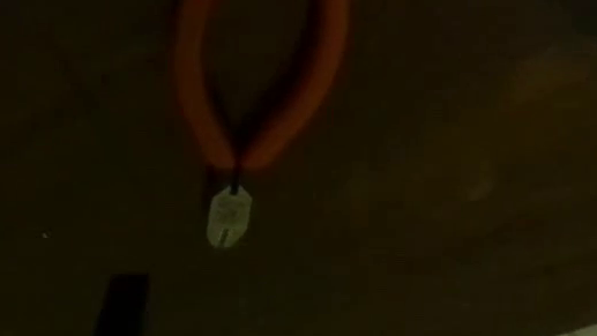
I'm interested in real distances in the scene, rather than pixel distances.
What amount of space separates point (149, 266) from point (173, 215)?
0.031 metres

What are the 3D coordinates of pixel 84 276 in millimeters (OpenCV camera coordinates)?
(-81, 41, 315)

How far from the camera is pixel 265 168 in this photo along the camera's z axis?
29.0 centimetres

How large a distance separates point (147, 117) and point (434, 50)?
0.091m

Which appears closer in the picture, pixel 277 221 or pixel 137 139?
pixel 137 139

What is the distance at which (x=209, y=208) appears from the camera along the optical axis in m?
0.291

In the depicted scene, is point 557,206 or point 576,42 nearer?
point 576,42

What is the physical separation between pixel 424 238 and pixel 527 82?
79 mm

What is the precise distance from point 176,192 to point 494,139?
0.112m

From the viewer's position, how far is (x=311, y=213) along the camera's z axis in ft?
1.023

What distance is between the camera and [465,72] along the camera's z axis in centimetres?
27.5

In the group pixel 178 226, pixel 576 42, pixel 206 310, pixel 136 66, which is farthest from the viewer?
pixel 206 310

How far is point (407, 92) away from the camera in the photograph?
10.91 inches

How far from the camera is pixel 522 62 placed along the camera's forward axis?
0.277m

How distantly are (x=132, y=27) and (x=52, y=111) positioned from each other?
0.040 metres

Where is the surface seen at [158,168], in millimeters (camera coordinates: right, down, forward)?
(-47, 0, 281)

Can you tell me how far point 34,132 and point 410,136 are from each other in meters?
0.125

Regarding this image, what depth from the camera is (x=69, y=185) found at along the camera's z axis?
280 mm

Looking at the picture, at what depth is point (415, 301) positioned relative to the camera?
366mm

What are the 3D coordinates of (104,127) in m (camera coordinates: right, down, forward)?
(-0.062, -0.013, 0.265)

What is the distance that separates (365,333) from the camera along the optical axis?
37.8 cm

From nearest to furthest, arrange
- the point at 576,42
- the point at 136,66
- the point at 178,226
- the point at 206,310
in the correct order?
the point at 136,66 < the point at 576,42 < the point at 178,226 < the point at 206,310

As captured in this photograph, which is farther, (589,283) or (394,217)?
(589,283)
